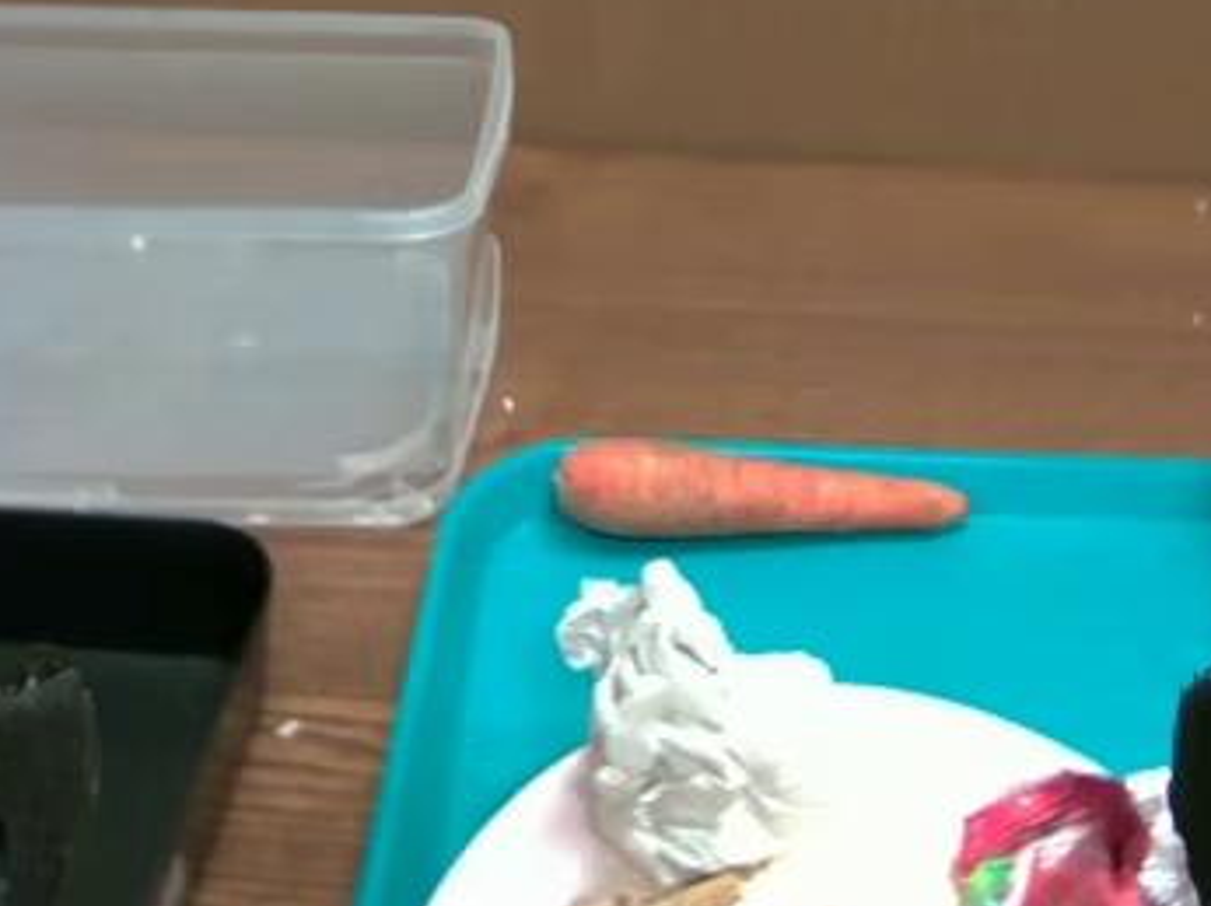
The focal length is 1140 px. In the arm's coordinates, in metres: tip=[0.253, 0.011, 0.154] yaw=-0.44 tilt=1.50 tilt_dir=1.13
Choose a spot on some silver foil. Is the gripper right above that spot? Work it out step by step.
Silver foil: at (670, 704)
Going straight down, the gripper lands: below the picture
Gap right in the picture ≈ 0.014 m
Gap up in the picture ≈ 0.097 m
Picture right, in the arm's axes = (cos(yaw), sin(yaw)) = (cos(-0.44), sin(-0.44)) = (0.905, -0.426)
Picture up, in the arm's axes = (-sin(yaw), cos(yaw)) = (0.426, 0.905)
Move = gap right * picture right + gap up * picture up = 0.014 * (0.905, -0.426) + 0.097 * (0.426, 0.905) = (0.054, 0.082) m
Goal = tip + move = (0.253, 0.011) + (0.054, 0.082) = (0.307, 0.093) m
Length of the move = sqrt(0.054^2 + 0.082^2) = 0.098 m
Lined up (within 0.02 m)? 0.098 >= 0.02, so no
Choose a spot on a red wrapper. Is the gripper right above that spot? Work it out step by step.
Red wrapper: at (1072, 848)
Going straight down, the gripper lands: below the picture
Gap right in the picture ≈ 0.099 m
Gap up in the picture ≈ 0.082 m
Picture right, in the arm's axes = (cos(yaw), sin(yaw)) = (cos(-0.44), sin(-0.44)) = (0.905, -0.426)
Picture up, in the arm's axes = (-sin(yaw), cos(yaw)) = (0.426, 0.905)
Move = gap right * picture right + gap up * picture up = 0.099 * (0.905, -0.426) + 0.082 * (0.426, 0.905) = (0.125, 0.032) m
Goal = tip + move = (0.253, 0.011) + (0.125, 0.032) = (0.378, 0.043) m
Length of the move = sqrt(0.125^2 + 0.032^2) = 0.129 m
Lined up (within 0.02 m)? 0.129 >= 0.02, so no
